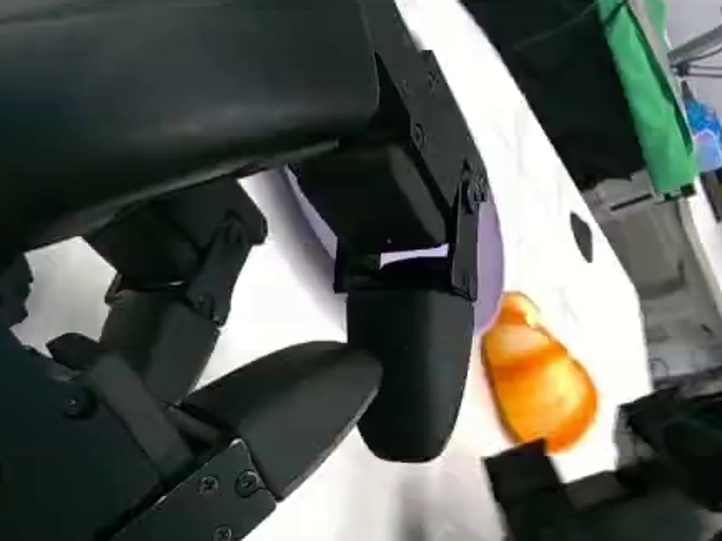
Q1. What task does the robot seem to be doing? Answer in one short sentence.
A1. It seems to be reaching over a table to handle the items on it.

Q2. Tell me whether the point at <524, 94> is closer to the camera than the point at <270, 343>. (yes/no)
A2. no

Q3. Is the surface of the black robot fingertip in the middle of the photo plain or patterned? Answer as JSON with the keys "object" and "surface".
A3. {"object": "robot fingertip", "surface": "plain"}

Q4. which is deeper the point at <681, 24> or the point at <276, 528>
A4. the point at <681, 24>

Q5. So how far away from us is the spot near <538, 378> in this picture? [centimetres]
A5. 37.7 cm

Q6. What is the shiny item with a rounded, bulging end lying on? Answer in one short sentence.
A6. It is lying on a white tabletop.

